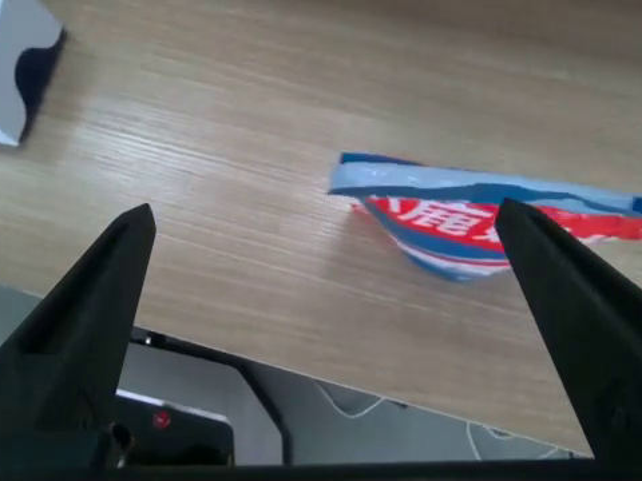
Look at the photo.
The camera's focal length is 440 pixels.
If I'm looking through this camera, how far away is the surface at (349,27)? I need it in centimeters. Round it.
Approximately 35 cm.
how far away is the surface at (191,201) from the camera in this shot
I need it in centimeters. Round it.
Approximately 32 cm.
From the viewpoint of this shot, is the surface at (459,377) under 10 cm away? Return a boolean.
False
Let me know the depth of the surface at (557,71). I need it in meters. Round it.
Approximately 0.34 m.
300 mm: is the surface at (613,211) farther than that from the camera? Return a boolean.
False
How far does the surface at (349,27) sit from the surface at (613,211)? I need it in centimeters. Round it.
Approximately 27 cm.
